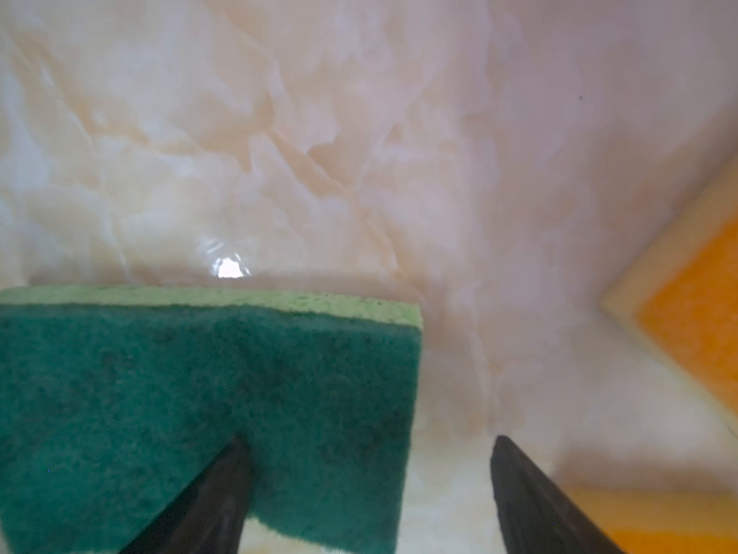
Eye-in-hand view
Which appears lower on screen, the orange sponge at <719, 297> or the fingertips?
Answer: The fingertips.
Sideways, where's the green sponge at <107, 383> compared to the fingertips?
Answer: Left: 6 cm.
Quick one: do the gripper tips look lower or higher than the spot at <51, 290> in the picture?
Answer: Lower.
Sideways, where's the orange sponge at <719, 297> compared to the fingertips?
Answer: Right: 8 cm.
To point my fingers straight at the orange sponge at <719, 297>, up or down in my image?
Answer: Up.
